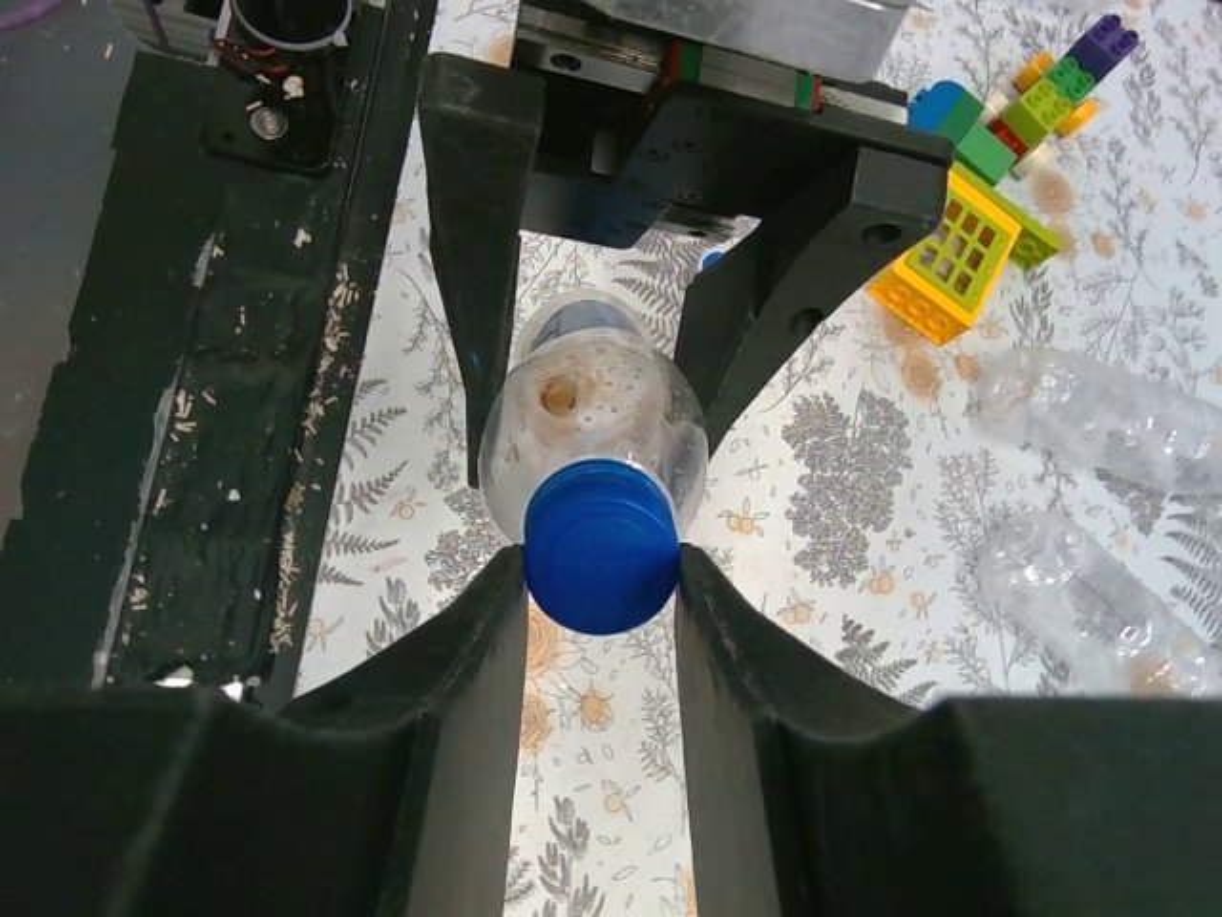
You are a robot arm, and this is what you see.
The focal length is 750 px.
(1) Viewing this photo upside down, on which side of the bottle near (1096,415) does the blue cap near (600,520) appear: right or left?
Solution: right
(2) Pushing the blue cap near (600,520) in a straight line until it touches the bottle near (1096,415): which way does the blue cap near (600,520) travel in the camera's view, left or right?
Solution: right
